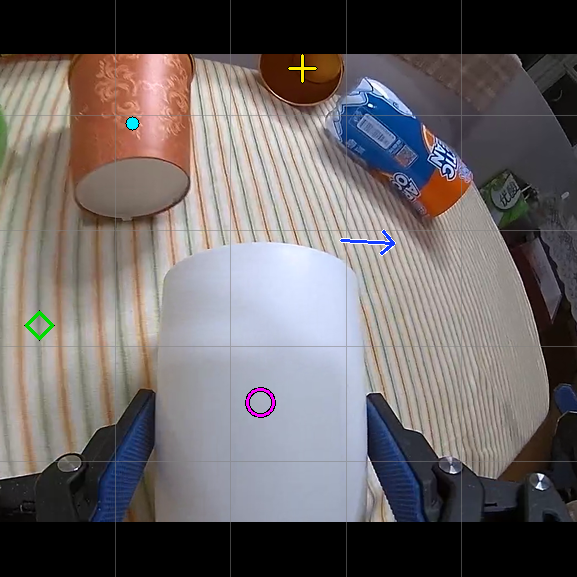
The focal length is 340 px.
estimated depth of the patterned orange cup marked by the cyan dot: 109mm
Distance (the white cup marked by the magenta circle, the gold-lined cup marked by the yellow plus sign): 283mm
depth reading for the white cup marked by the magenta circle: 74mm
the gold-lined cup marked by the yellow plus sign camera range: 251mm
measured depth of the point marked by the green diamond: 110mm
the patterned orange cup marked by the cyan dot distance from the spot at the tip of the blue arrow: 197mm
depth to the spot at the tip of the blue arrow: 247mm
